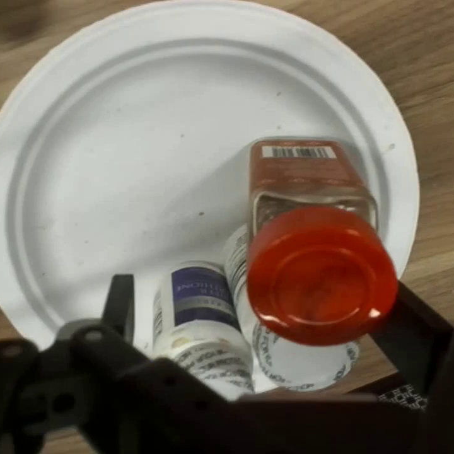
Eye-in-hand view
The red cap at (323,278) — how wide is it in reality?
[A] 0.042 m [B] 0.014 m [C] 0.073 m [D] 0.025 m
A
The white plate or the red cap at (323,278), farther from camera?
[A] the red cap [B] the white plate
B
